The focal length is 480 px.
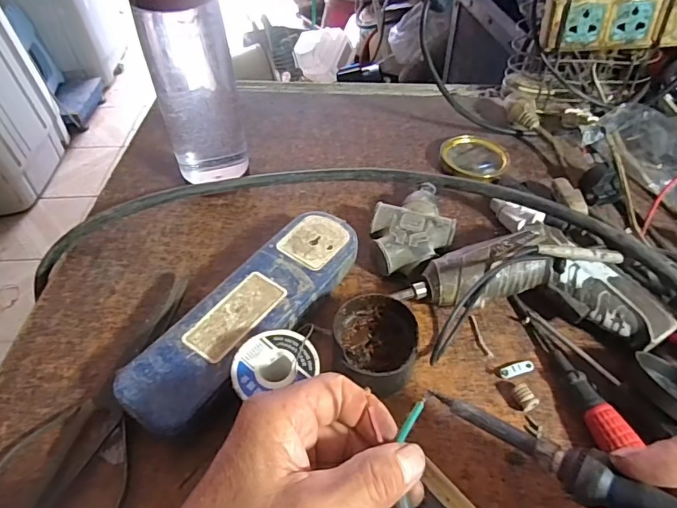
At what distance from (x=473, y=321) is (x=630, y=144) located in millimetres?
275

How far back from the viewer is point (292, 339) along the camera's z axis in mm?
301

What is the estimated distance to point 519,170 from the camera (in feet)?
1.569

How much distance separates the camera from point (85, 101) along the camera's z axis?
190.7 cm

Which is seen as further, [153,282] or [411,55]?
[411,55]

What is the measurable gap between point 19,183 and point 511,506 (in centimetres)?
171.6

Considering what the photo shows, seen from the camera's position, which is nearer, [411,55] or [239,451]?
[239,451]

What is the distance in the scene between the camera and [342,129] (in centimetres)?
53.1

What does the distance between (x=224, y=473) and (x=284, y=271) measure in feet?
0.559

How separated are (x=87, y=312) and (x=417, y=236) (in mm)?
264

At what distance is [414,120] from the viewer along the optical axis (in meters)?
0.540

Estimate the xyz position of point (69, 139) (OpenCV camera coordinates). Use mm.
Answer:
(-1019, -433, 1808)

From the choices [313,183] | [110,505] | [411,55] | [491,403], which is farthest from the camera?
[411,55]

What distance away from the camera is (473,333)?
358mm

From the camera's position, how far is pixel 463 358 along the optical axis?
34.5 centimetres

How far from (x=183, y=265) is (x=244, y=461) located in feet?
0.747

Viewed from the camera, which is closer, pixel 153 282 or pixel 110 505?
pixel 110 505

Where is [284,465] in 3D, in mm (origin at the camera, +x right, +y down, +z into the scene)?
(-24, 93, 211)

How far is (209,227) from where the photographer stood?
1.409 ft

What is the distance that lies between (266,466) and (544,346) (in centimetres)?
23.1

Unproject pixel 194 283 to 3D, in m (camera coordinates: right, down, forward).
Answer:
(-0.117, 0.024, 0.391)

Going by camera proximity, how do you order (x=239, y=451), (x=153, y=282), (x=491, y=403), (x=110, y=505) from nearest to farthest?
(x=239, y=451) → (x=110, y=505) → (x=491, y=403) → (x=153, y=282)

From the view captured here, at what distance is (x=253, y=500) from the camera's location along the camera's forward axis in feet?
0.647
